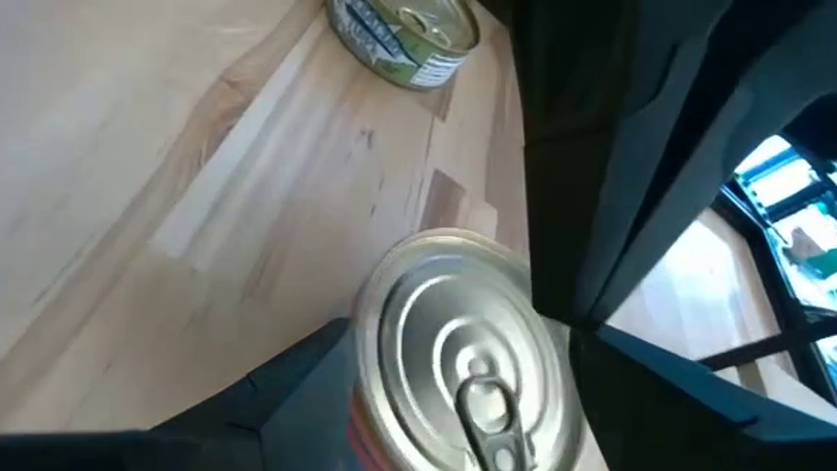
- In the gripper's frame of reference, is the silver-lidded can located at <439, 463> up or down from the jaws' axis, and how much? Answer in centimetres.
- 3.1cm down
- Move the end effector until it points at the green-labelled tin located at <411, 37> — how far in each direction, sideways and vertical? Answer in centimetres.
- 1.8cm left, 7.8cm up
- Forward distance along the gripper's pointing direction, fingertips to the green-labelled tin located at <411, 37>? Answer in centimetres.
- 16.4cm
- What is the lateral distance, with direction, from the gripper tips to the silver-lidded can located at <439, 463>? Answer in centimetres.
- 0.7cm left
